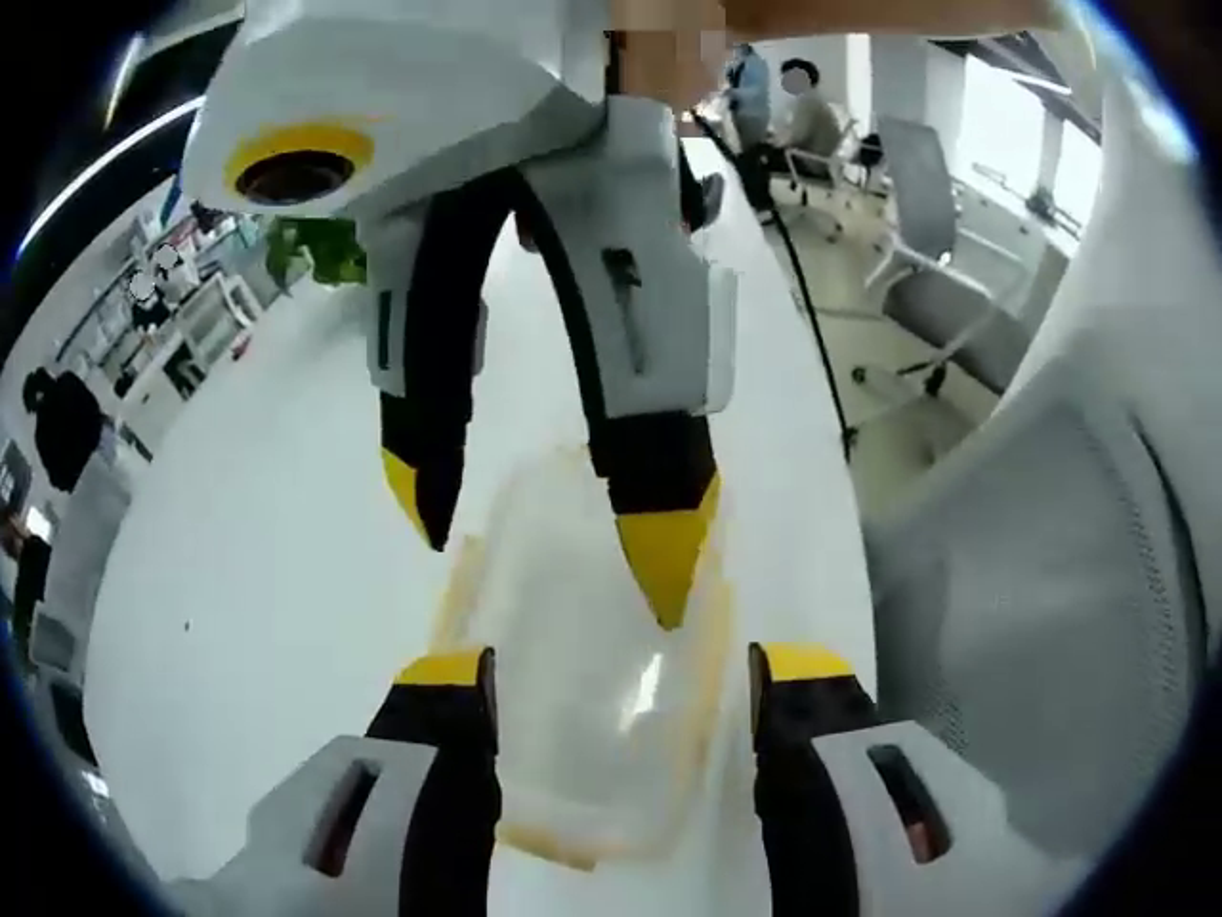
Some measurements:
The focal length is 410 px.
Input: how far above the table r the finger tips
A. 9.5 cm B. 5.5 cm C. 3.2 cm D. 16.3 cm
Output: A. 9.5 cm
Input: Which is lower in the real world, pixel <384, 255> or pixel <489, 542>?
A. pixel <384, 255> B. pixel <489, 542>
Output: B. pixel <489, 542>
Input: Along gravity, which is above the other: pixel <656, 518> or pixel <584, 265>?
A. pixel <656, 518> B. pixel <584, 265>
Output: B. pixel <584, 265>
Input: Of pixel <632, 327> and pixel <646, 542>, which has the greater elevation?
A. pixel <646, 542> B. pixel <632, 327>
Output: B. pixel <632, 327>
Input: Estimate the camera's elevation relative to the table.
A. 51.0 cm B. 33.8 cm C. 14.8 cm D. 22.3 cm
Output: D. 22.3 cm
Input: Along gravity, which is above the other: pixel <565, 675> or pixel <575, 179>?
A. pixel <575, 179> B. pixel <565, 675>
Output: A. pixel <575, 179>
